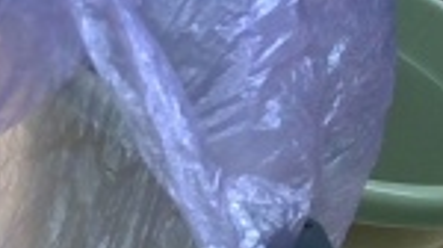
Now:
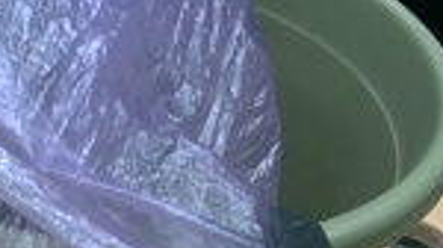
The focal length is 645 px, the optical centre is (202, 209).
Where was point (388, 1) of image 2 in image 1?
out of view
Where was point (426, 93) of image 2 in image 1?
out of view
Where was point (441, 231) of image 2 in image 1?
out of view
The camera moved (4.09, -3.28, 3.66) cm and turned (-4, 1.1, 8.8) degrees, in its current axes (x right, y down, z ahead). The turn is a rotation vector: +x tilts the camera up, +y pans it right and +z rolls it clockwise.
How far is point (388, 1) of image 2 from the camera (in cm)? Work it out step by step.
In image 1: out of view, so can't triangulate
Estimated depth ≈ 24.8 cm
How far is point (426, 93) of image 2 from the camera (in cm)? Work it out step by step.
In image 1: out of view, so can't triangulate
Estimated depth ≈ 21.6 cm
